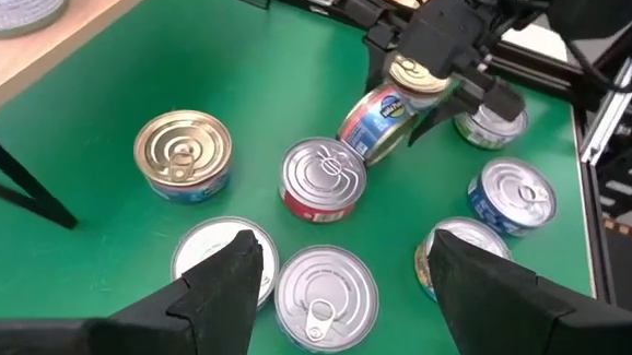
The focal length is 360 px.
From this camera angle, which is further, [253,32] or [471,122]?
[253,32]

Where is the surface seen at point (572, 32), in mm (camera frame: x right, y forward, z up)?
(169, 236, 96)

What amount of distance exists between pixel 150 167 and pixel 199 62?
19.7 centimetres

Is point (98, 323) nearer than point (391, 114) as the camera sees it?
Yes

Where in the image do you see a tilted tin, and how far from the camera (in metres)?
(379, 118), 0.346 metres

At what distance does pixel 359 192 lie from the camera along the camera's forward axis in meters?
0.35

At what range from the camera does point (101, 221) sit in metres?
0.32

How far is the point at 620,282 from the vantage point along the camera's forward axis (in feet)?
1.33

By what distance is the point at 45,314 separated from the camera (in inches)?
10.80

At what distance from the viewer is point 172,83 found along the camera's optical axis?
1.406 feet

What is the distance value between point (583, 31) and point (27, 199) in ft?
1.53

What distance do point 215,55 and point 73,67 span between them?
0.17 metres

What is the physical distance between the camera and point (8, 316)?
0.884 ft

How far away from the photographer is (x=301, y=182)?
34.7 centimetres

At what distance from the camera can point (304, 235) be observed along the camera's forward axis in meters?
0.35

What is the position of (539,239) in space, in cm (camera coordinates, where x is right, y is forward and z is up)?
(24.9, 39.3, -7.0)

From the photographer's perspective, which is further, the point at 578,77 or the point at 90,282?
the point at 578,77
